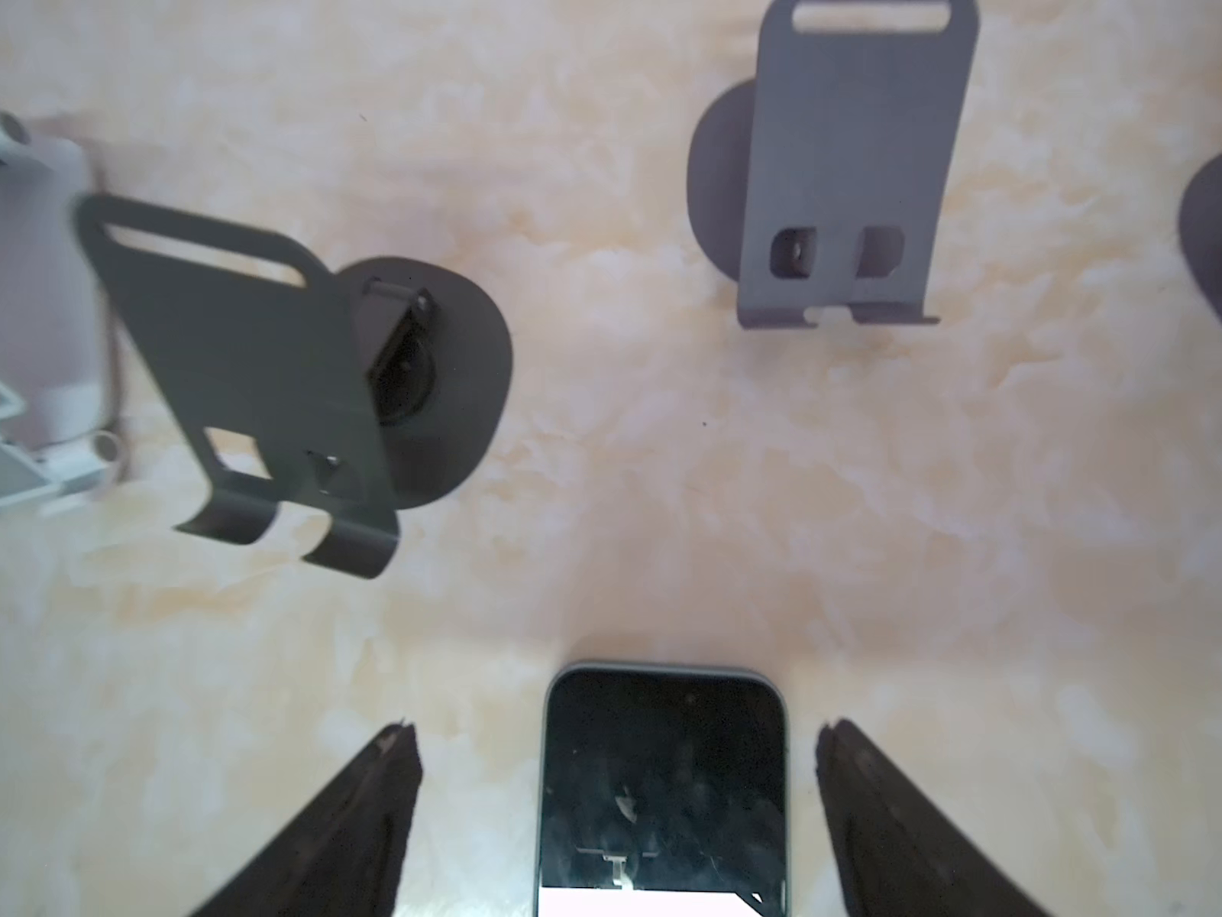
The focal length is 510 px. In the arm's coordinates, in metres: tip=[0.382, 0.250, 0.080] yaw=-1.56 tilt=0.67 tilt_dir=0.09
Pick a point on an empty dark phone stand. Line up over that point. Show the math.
Empty dark phone stand: pixel (266, 373)
Spot straight below the gripper: (622, 685)
Offset right in the picture ≈ -0.077 m
Offset up in the picture ≈ 0.073 m
Picture right, in the arm's axes = (cos(yaw), sin(yaw)) = (cos(-1.56), sin(-1.56)) = (0.011, -1.000)
Picture up, in the arm's axes = (-sin(yaw), cos(yaw)) = (1.000, 0.011)
Move = offset right × picture right + offset up × picture up = -0.077 × (0.011, -1.000) + 0.073 × (1.000, 0.011) = (0.072, 0.078) m
Target = tip + move = (0.382, 0.250) + (0.072, 0.078) = (0.454, 0.328) m
Distance to move = √(0.072² + 0.078²) = 0.106 m
Lined up already (within 0.02 m)? 0.106 ≥ 0.02, so no
